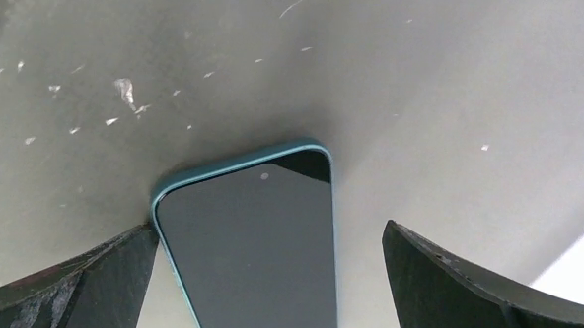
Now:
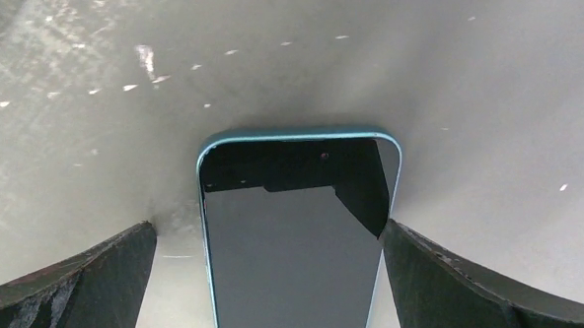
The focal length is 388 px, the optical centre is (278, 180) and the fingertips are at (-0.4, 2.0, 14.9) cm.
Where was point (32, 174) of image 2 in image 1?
[13, 224]
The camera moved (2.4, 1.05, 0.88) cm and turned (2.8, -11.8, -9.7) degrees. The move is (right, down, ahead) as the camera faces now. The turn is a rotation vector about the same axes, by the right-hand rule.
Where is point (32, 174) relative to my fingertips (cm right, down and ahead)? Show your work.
Match in image 1: (13, 224)
Lens distortion: small
With the camera's turn undone = (13, 224) rotated by (-2.8, 11.8, 9.7) degrees = (111, 203)
Shift in x = 111 - 32 = 79 px
Pixels from centre = 111 - 278 = -167 px
Depth = (focal length * move right - pixels from centre * move ahead) / shift = (388 * 2.4 - (-167) * 0.88) / 79 = (931.2 - (-146.96)) / 79 = 1078.16 / 79 = 13.6 cm
Right of the camera = (x - centre x) * depth / focal length = (32 - 278) * 13.6 / 388 = -8.6 cm
Down from the camera = (y - centre y) * depth / focal length = (174 - 180) * 13.6 / 388 = -0.2 cm
From the fingertips = (right, down, depth) - fingertips = (-8.6, -0.2, 13.6) - (-0.4, 2.0, 14.9) = (-8.2, -2.2, -1.3) cm
Between the fingers? no
